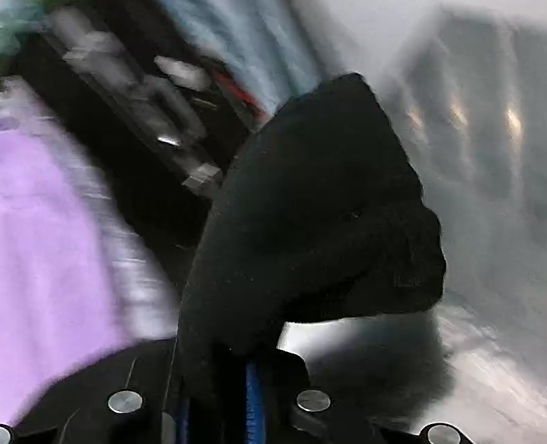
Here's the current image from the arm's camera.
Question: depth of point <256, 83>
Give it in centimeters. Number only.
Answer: 73.5

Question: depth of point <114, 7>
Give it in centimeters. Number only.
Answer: 61.8

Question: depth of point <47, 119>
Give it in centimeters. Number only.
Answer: 63.3

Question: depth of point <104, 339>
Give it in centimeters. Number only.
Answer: 28.2

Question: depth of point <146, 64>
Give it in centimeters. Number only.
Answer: 69.5

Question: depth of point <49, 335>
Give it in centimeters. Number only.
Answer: 32.6

